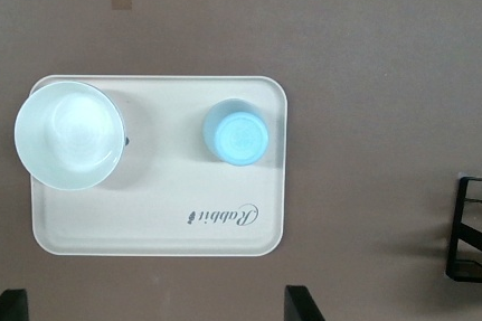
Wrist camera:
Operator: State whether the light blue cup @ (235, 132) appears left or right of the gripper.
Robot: Right
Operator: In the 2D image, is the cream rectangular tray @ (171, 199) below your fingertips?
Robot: No
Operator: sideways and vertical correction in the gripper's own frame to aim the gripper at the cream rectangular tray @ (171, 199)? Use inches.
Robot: 0.3 in to the left, 2.2 in down
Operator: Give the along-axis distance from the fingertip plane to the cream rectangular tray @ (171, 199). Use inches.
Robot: About 14.5 in
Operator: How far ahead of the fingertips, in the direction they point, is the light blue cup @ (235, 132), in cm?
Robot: About 27.5 cm
